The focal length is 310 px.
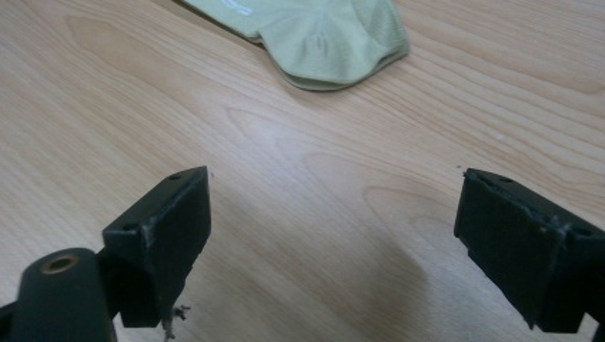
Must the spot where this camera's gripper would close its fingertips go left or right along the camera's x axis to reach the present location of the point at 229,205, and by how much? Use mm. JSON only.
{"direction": "left", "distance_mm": 38}

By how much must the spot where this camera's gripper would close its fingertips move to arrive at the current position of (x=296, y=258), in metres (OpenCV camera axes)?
(-0.011, 0.026, 0.001)

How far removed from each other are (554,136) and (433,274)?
3.86 inches

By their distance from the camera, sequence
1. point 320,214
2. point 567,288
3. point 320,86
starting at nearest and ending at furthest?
1. point 567,288
2. point 320,214
3. point 320,86

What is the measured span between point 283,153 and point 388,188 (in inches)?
1.88

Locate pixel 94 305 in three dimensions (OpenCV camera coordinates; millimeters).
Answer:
(-32, 21, 48)

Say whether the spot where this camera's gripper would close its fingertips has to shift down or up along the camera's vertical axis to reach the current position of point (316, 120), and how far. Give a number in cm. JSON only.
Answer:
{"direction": "up", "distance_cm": 3.0}

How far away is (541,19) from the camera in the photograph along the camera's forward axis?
19.5 cm

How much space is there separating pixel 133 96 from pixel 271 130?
0.072 meters

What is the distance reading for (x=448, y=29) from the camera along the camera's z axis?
0.187 meters

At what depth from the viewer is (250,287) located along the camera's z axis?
0.355 feet

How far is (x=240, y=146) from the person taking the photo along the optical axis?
0.139 meters

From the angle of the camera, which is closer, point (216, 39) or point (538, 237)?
point (538, 237)

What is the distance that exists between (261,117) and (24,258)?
105mm

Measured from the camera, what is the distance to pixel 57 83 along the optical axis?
0.513 ft

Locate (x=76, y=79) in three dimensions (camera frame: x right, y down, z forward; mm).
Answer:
(-116, -47, 158)

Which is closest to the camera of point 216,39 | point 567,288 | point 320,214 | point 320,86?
point 567,288

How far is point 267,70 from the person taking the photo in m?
0.164

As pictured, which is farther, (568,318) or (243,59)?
(243,59)

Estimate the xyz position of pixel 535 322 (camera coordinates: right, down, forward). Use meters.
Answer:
(0.050, 0.033, 0.066)

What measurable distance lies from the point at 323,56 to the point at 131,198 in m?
0.109

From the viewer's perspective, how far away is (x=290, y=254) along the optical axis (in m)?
0.114

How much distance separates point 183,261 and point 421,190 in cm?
9.7

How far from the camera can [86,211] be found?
0.121m

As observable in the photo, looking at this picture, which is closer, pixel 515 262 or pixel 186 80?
pixel 515 262

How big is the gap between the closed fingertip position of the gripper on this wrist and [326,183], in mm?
18

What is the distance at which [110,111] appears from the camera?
147mm
